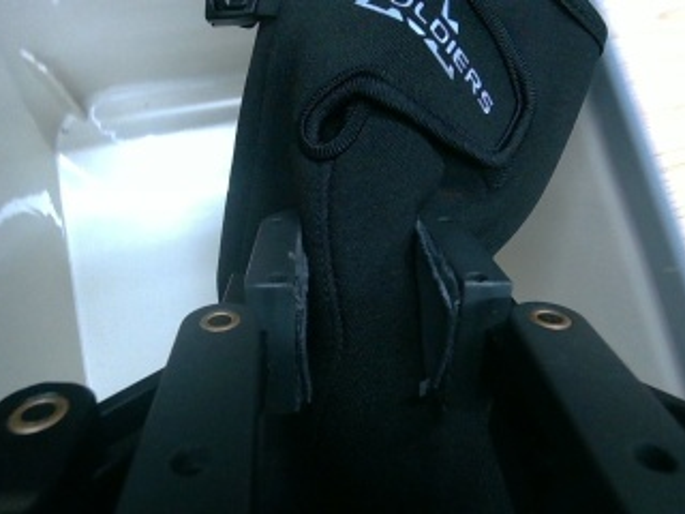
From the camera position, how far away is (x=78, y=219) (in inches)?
7.34

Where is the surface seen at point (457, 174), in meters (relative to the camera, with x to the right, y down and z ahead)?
(0.025, -0.018, 0.103)

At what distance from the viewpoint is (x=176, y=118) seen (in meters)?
0.20

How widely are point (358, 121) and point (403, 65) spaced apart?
0.050ft

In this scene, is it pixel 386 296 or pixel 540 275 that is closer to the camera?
pixel 386 296

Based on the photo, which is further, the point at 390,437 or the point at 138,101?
the point at 138,101

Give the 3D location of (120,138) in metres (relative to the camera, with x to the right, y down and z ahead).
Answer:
(-0.096, -0.051, 0.197)

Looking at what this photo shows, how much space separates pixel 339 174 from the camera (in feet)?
0.29

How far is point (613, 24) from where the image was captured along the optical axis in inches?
10.28

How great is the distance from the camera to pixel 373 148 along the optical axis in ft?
0.30

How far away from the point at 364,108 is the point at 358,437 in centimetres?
6.4

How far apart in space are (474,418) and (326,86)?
6.9cm

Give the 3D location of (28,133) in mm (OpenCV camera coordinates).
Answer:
(-127, -50, 182)

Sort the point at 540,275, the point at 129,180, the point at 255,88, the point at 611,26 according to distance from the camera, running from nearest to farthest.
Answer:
1. the point at 255,88
2. the point at 129,180
3. the point at 540,275
4. the point at 611,26

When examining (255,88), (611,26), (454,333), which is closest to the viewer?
(454,333)

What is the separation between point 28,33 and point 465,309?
191 millimetres

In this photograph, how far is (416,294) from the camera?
3.70 inches

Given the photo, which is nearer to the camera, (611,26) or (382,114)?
(382,114)

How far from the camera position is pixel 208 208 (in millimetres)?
198

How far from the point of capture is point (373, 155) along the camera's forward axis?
0.302 ft

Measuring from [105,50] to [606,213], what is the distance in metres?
0.24

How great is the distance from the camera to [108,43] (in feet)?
0.61

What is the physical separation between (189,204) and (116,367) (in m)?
0.07
